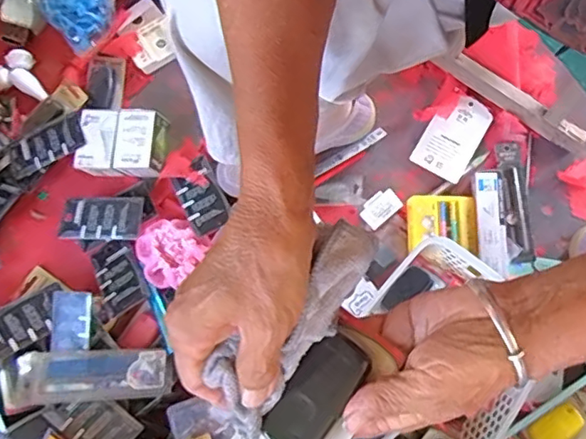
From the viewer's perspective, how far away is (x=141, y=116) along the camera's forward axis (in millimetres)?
784

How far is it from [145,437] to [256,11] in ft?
1.951

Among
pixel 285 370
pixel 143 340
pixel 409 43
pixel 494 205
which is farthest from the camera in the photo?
pixel 143 340

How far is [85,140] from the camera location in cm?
78.6

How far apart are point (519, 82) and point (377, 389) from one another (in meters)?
0.601

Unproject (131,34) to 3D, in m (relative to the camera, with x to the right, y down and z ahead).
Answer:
(-0.226, -0.270, 0.824)

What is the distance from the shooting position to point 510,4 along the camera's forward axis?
10.87 inches

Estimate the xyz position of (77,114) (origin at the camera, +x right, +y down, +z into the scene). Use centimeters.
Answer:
(-28.6, -14.7, 80.1)

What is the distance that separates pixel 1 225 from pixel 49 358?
8.17 inches

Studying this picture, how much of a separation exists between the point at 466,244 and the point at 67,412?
1.711 ft

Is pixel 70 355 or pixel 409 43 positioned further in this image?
pixel 70 355

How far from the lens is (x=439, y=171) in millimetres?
739

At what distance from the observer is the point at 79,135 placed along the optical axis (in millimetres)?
790

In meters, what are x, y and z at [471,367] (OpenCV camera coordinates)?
(0.091, 0.075, 0.270)

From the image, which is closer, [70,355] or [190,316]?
[190,316]

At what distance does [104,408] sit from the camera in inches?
28.22

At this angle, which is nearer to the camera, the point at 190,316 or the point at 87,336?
the point at 190,316

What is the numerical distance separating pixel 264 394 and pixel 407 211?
46.8cm

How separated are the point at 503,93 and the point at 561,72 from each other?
4.04 inches

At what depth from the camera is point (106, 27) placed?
83.3 centimetres

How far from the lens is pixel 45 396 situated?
2.362ft

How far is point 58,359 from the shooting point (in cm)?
73.8

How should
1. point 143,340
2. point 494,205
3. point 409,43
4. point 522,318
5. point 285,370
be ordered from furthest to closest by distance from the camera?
point 143,340 > point 494,205 > point 409,43 > point 285,370 > point 522,318
